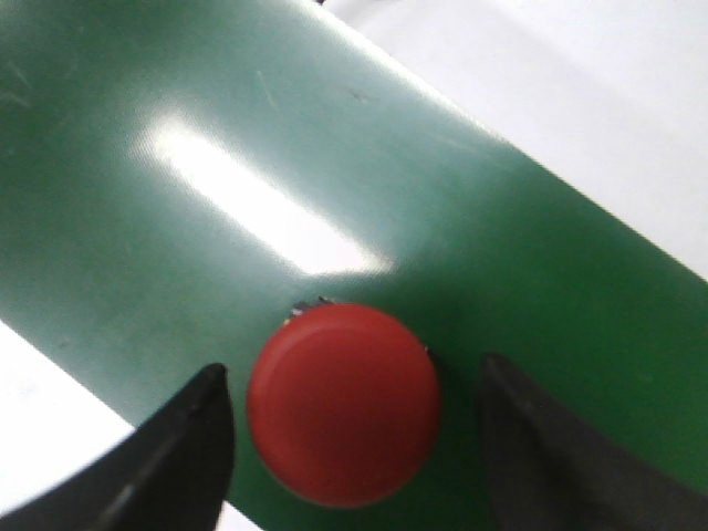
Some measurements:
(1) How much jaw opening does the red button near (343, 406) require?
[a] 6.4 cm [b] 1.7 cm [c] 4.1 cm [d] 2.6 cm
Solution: [c] 4.1 cm
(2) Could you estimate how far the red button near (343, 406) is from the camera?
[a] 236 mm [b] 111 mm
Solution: [b] 111 mm
